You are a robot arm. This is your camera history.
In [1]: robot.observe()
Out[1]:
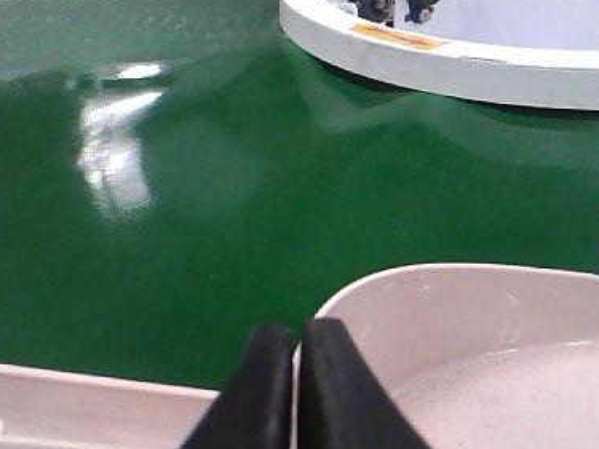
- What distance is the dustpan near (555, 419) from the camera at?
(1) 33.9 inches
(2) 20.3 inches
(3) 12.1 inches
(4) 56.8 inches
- (3) 12.1 inches
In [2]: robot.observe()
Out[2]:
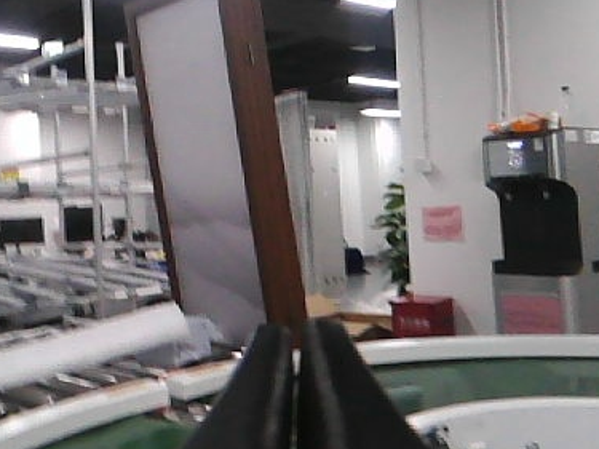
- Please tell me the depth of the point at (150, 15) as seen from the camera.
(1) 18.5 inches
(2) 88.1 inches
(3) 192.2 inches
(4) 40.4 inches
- (2) 88.1 inches
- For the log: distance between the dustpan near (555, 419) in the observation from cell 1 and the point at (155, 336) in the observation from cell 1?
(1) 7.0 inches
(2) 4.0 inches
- (1) 7.0 inches
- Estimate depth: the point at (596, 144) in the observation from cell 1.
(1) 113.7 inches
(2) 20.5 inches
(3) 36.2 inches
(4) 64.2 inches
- (2) 20.5 inches
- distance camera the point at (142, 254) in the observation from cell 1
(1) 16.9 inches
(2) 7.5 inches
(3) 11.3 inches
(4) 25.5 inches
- (1) 16.9 inches
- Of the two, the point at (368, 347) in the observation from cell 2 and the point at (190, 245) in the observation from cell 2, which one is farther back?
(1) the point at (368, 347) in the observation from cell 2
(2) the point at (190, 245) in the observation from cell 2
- (2) the point at (190, 245) in the observation from cell 2
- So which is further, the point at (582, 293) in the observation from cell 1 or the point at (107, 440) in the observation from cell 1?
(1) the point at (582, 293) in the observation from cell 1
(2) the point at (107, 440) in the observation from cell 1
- (1) the point at (582, 293) in the observation from cell 1
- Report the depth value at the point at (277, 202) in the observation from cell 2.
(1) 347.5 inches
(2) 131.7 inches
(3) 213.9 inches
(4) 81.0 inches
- (4) 81.0 inches
